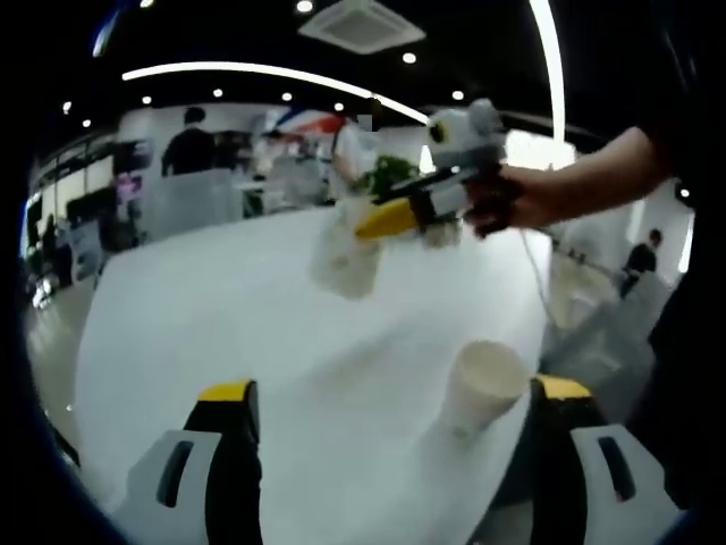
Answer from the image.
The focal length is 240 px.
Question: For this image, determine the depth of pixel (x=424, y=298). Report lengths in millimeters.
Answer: 512 mm

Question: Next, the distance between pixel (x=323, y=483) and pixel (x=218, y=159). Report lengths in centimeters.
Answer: 497.9 cm

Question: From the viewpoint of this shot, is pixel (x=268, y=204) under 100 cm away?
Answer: no

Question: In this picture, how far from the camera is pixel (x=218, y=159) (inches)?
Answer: 127.5 in

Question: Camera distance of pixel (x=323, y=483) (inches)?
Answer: 6.4 in

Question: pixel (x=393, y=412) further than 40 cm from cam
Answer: no

